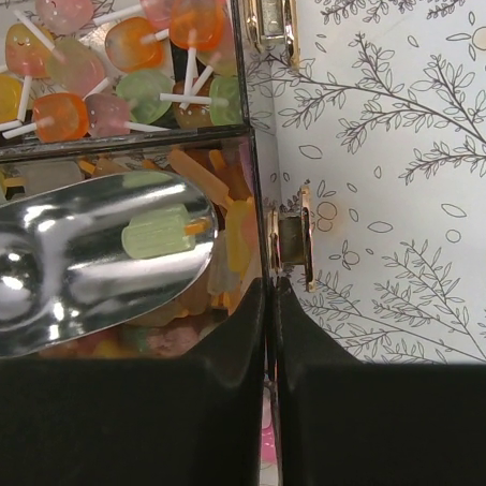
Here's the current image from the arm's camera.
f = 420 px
> remaining TCP advance to the shiny metal scoop at 37,271? Reply in plain English.
The shiny metal scoop at 37,271 is 1.4cm ahead.
> how far left-right is the shiny metal scoop at 37,271 relative to the hand
Reply in plain English.
Just about 9.4cm left.
